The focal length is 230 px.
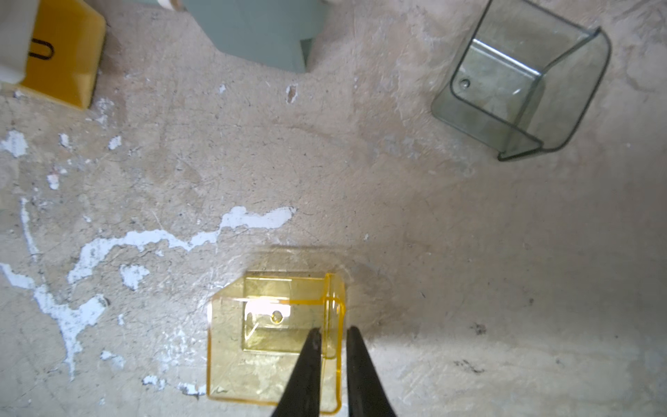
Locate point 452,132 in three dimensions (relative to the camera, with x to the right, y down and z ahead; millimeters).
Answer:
(68, -39, 131)

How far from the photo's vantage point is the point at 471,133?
125mm

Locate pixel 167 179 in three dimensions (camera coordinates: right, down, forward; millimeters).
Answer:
(-91, -14, 130)

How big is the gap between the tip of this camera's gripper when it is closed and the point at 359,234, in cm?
5.4

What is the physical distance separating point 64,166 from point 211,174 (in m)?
0.081

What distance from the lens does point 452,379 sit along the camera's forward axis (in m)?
0.134

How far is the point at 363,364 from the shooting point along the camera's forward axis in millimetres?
73

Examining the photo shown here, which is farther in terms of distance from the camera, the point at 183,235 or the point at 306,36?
the point at 183,235

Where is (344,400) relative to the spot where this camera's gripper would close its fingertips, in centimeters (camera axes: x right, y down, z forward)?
(0.6, 5.1, 3.7)

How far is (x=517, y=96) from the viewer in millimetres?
131

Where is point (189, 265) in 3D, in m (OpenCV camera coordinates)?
(-0.080, 0.030, 0.131)

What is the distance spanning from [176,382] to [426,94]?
0.678 feet

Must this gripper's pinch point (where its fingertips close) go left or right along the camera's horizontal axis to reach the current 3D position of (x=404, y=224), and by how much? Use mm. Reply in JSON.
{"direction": "right", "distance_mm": 40}

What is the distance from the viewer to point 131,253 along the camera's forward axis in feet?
0.428

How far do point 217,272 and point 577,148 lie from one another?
213 mm

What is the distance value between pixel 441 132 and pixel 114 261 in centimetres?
19.5

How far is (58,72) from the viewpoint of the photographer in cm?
12.1

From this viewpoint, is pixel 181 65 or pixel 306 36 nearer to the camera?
pixel 306 36

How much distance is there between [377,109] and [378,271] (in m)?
0.084

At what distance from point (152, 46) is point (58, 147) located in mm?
74

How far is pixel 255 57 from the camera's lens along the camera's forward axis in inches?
4.70

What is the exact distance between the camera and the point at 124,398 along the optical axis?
5.21 inches

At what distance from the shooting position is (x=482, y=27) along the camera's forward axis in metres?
0.130

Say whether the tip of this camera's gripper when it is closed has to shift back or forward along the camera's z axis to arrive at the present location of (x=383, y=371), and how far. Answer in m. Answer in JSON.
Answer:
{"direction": "forward", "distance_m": 0.038}

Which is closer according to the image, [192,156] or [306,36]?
[306,36]
